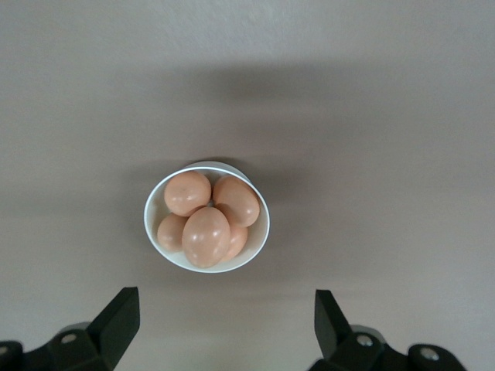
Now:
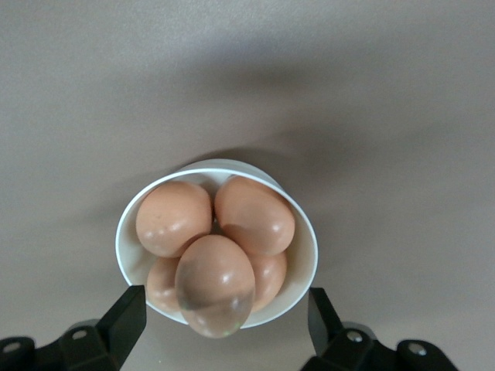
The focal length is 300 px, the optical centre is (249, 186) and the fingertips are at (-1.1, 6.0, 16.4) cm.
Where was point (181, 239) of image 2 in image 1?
[191, 206]
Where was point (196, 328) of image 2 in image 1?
[190, 259]
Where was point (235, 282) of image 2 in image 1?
[220, 238]
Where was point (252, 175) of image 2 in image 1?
[240, 176]
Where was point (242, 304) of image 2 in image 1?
[218, 253]
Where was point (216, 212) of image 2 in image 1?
[213, 195]
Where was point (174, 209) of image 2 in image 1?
[191, 187]
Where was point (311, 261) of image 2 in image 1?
[263, 236]
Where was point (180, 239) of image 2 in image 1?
[191, 206]
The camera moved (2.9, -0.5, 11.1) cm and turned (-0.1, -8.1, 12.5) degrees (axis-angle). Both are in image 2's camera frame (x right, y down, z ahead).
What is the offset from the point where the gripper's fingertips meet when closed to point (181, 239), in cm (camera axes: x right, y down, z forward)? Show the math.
Same point in image 1: (191, 206)
Lens distortion: small
With the camera's turn undone = (191, 206) rotated by (0.1, 8.1, -12.5) degrees = (239, 212)
Parallax in x = 239 - 181 = 58 px
Pixels from centre = 239 - 249 = -10 px
Depth = (focal length * move right - pixels from centre * move ahead) / parallax = (300 * 2.9 - (-10) * 11.1) / 58 = (870 - (-111)) / 58 = 981 / 58 = 16.9 cm
Right of the camera = (x - centre x) * depth / focal length = (181 - 249) * 16.9 / 300 = -3.8 cm
Down from the camera = (y - centre y) * depth / focal length = (239 - 186) * 16.9 / 300 = 3.0 cm
From the fingertips = (right, down, depth) - fingertips = (-3.8, 3.0, 16.9) - (-1.1, 6.0, 16.4) = (-2.7, -3.0, 0.5) cm
Is that point where the fingertips would close? no
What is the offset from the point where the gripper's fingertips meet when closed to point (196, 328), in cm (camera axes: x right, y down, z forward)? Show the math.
Same point in image 1: (190, 259)
Lens distortion: small
With the camera's turn undone = (190, 259) rotated by (0.1, 8.1, -12.5) degrees = (250, 264)
Parallax in y = 264 - 328 = -64 px
Pixels from centre = 264 - 186 = 78 px
Depth = (focal length * move down - pixels from centre * move ahead) / parallax = (300 * (-0.5) - 78 * 11.1) / (-64) = (-150 - 865.8) / (-64) = -1015.8 / (-64) = 15.9 cm
Right of the camera = (x - centre x) * depth / focal length = (196 - 249) * 15.9 / 300 = -2.8 cm
Down from the camera = (y - centre y) * depth / focal length = (328 - 186) * 15.9 / 300 = 7.5 cm
From the fingertips = (right, down, depth) - fingertips = (-2.8, 7.5, 15.9) - (-1.1, 6.0, 16.4) = (-1.7, 1.5, -0.5) cm
Is that point where the fingertips would close? maybe
